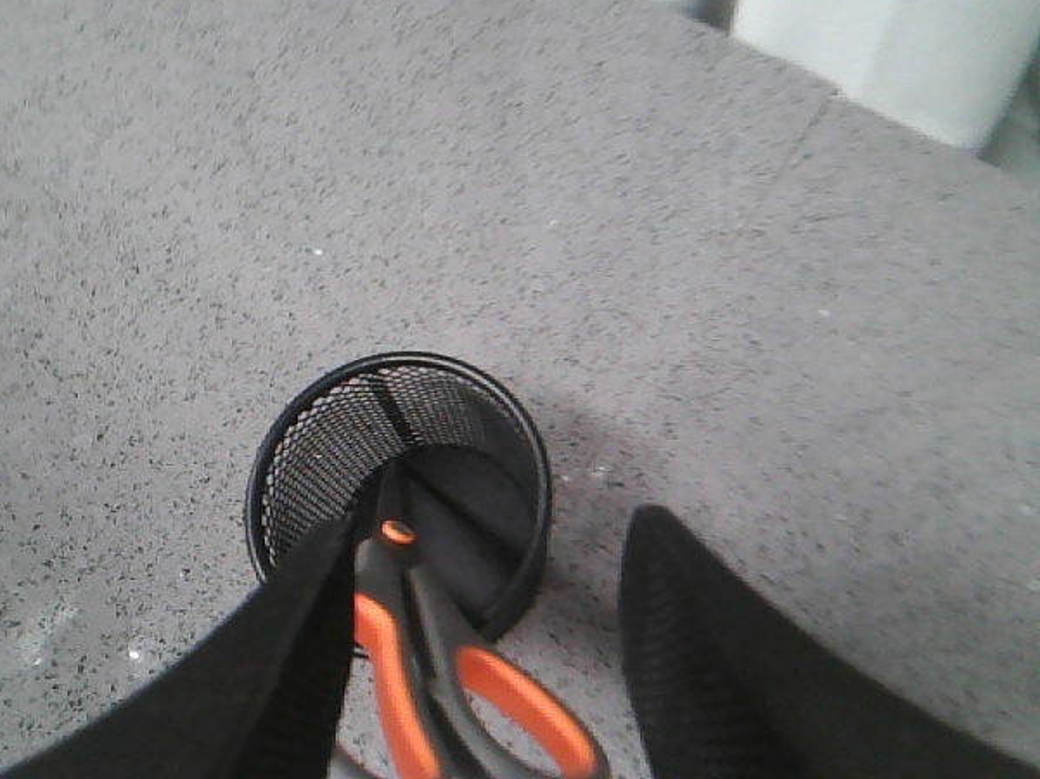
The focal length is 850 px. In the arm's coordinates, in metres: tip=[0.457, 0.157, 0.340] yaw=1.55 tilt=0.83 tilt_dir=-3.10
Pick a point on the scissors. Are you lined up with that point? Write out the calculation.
Scissors: pixel (426, 653)
Spot straight below the gripper: (526, 656)
Error right in the image ≈ -0.021 m
Error up in the image ≈ 0.001 m
Image right, in the arm's axes = (cos(yaw), sin(yaw)) = (cos(1.55), sin(1.55)) = (0.021, 1.000)
Image up, in the arm's axes = (-sin(yaw), cos(yaw)) = (-1.000, 0.021)
Move = error right × image right + error up × image up = -0.021 × (0.021, 1.000) + 0.001 × (-1.000, 0.021) = (-0.001, -0.021) m
Target = tip + move = (0.457, 0.157) + (-0.001, -0.021) = (0.456, 0.136) m
Distance to move = √((-0.001)² + (-0.021)²) = 0.021 m
Lined up (within 0.02 m)? 0.021 ≥ 0.02, so no
